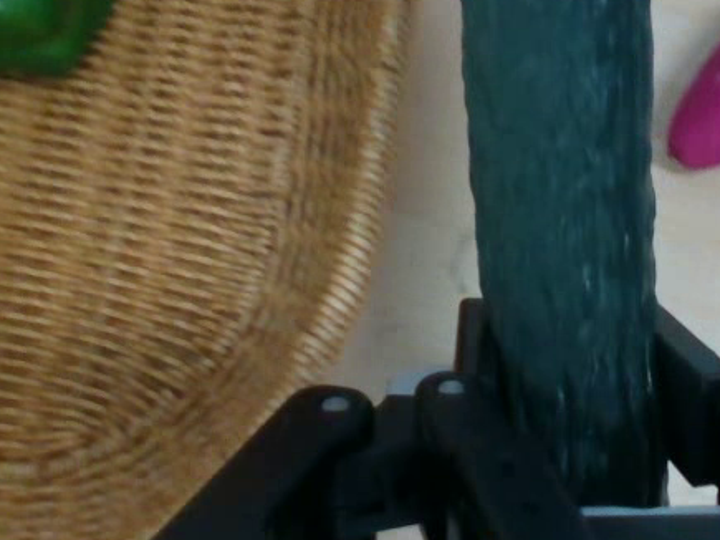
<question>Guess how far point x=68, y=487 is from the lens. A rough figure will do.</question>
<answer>32 centimetres</answer>
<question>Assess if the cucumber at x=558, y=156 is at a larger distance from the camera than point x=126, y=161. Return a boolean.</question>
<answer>false</answer>
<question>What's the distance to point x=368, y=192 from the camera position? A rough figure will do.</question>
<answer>25 centimetres</answer>
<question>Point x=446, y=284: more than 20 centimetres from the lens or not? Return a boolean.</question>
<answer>true</answer>
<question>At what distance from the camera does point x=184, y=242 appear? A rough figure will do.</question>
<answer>33 centimetres</answer>
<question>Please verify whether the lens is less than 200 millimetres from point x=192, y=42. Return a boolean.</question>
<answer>false</answer>
